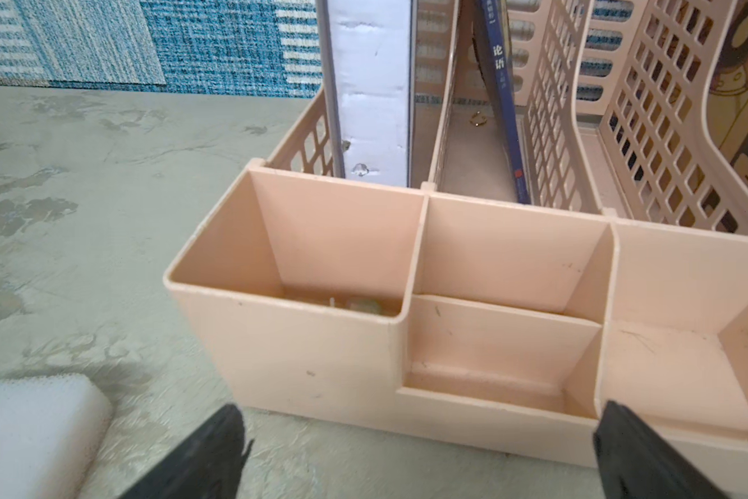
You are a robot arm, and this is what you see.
Q1. What's the fingertip-to-target distance if the target is the peach desk organizer near (301, 352) (cm)?
A1. About 6.8 centimetres

